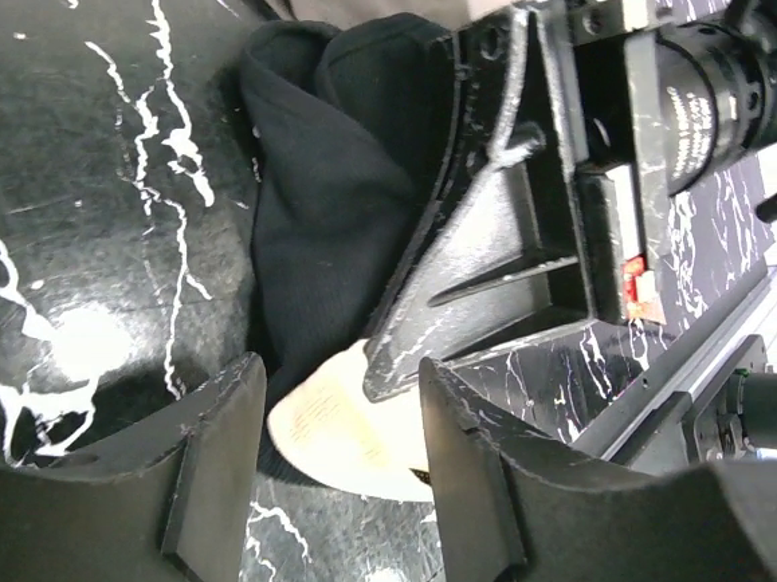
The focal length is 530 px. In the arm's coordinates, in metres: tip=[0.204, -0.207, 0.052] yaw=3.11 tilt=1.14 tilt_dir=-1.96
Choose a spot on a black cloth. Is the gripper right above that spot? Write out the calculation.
Black cloth: at (338, 102)
Where the gripper would land: (293, 374)
Offset right in the picture ≈ 0.012 m
Offset up in the picture ≈ 0.097 m
Picture right, in the arm's axes = (cos(yaw), sin(yaw)) = (cos(3.11), sin(3.11)) = (-1.000, 0.032)
Picture up, in the arm's axes = (-sin(yaw), cos(yaw)) = (-0.032, -1.000)
Move = offset right · picture right + offset up · picture up = 0.012 · (-1.000, 0.032) + 0.097 · (-0.032, -1.000) = (-0.015, -0.097) m
New position = tip + move = (0.204, -0.207) + (-0.015, -0.097) = (0.189, -0.304) m
Distance to move = √((-0.015)² + (-0.097)²) = 0.098 m
Lined up (within 0.02 m)? 0.098 ≥ 0.02, so no
